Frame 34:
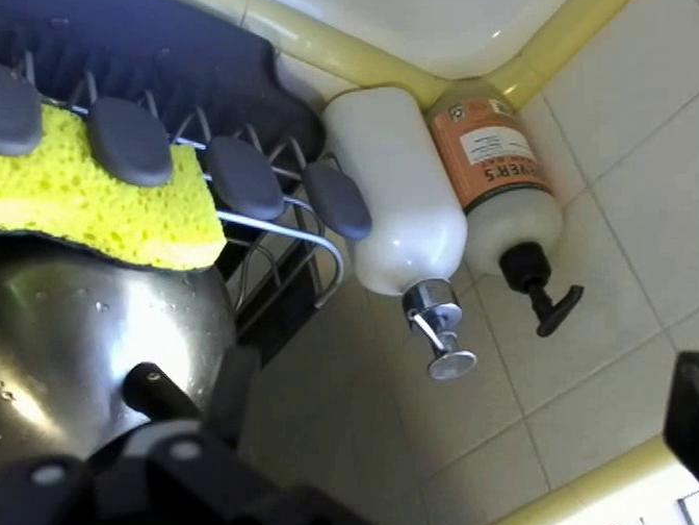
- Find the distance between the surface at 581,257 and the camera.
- Approximately 0.485 metres.
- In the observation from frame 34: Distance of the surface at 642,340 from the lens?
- Approximately 0.440 metres.
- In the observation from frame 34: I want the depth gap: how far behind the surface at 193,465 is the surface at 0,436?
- Approximately 0.208 metres.
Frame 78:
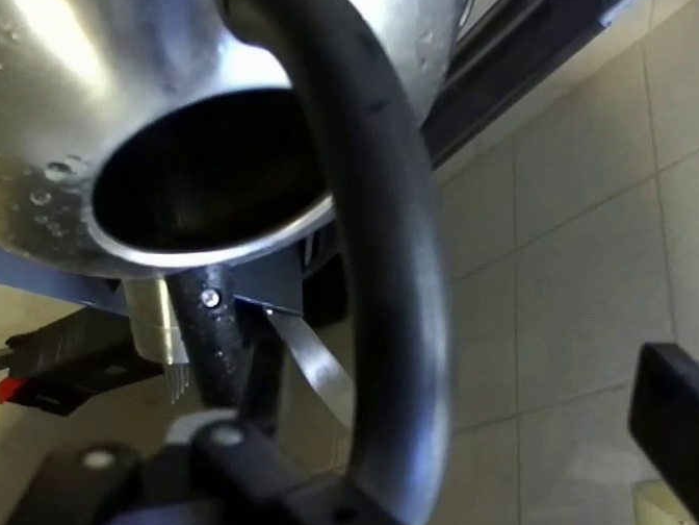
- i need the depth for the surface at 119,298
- Approximately 0.453 metres.
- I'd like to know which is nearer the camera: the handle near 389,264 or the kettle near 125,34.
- The handle.
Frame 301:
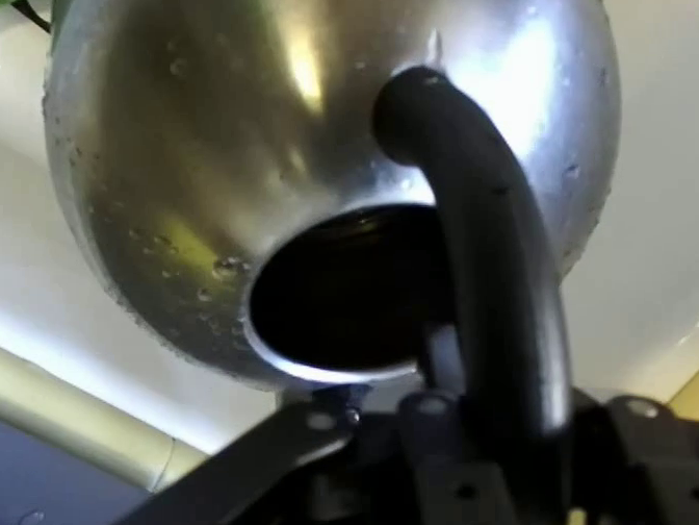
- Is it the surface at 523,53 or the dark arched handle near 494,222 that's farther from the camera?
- The surface at 523,53.
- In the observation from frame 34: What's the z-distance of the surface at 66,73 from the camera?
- Approximately 0.421 metres.
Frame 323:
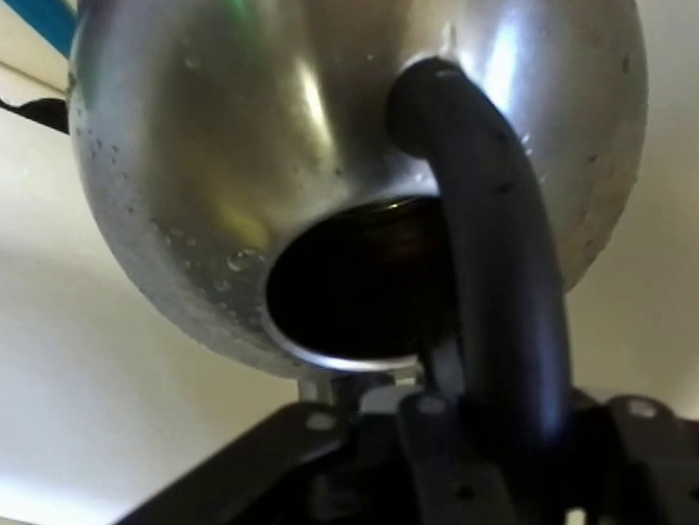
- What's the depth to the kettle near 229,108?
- Approximately 0.150 metres.
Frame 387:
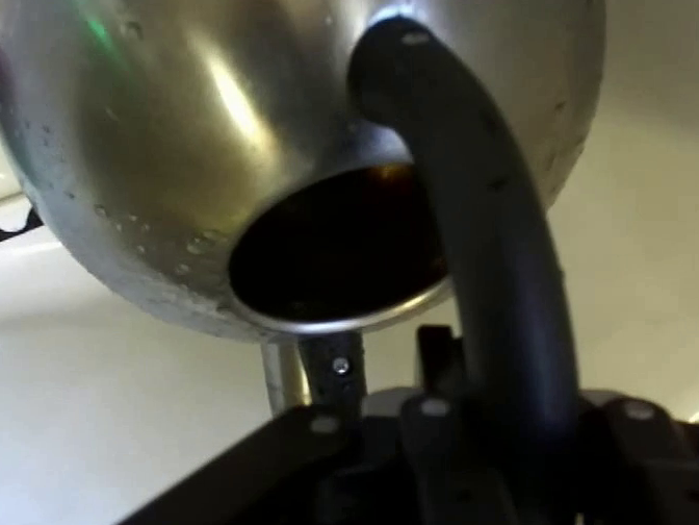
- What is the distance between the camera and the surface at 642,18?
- Approximately 0.254 metres.
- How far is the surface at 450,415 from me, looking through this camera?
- Approximately 0.125 metres.
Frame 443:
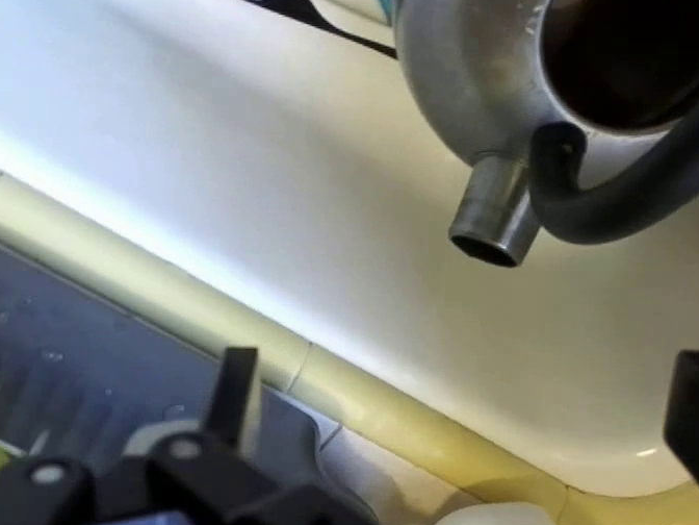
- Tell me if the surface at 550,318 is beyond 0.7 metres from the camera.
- No.
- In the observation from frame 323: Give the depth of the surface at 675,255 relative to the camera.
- Approximately 0.298 metres.
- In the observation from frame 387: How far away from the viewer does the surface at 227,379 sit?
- Approximately 0.327 metres.
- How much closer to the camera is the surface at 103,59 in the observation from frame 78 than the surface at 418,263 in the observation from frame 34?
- 0.283 metres.
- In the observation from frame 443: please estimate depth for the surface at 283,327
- Approximately 0.350 metres.
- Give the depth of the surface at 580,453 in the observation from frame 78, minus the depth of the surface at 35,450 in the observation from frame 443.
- 0.066 metres.
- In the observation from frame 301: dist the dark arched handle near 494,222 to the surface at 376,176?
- Approximately 0.041 metres.
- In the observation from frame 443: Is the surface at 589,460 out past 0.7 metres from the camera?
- No.
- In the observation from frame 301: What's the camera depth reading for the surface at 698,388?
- Approximately 0.374 metres.
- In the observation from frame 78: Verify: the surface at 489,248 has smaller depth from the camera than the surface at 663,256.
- No.
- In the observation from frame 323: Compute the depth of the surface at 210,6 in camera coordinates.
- Approximately 0.147 metres.
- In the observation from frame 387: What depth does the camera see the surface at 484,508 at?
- Approximately 0.094 metres.
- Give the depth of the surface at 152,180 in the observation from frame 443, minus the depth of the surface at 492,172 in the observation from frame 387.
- 0.228 metres.
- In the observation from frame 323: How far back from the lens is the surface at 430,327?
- Approximately 0.164 metres.
